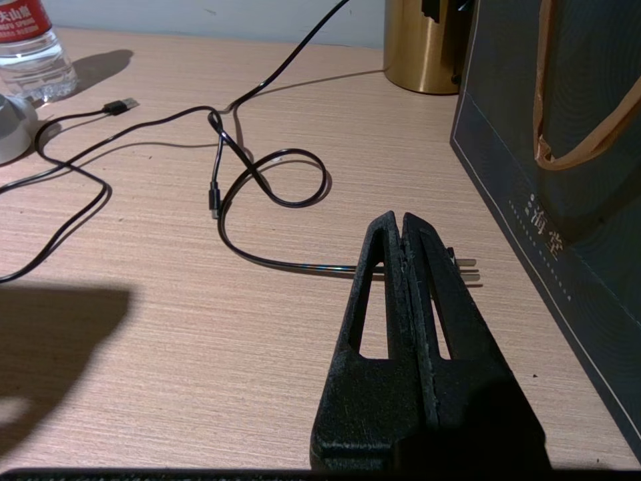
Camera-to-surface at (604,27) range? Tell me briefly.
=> I'd say 17.9 centimetres.
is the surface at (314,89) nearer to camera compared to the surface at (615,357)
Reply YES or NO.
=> NO
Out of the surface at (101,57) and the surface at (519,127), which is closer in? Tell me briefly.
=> The surface at (519,127).
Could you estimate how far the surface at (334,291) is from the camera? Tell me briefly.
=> Close to 28.7 centimetres.
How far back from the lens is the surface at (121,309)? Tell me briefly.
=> I'd estimate 28.8 centimetres.
